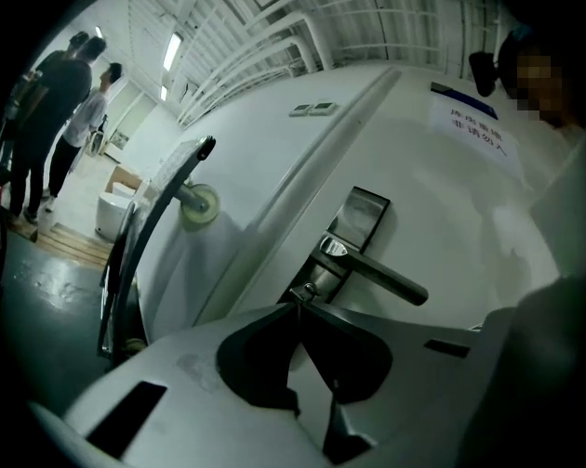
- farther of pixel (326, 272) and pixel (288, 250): pixel (288, 250)
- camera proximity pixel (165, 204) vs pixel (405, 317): pixel (405, 317)
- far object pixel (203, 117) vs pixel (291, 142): pixel (203, 117)
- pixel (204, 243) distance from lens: 417 mm
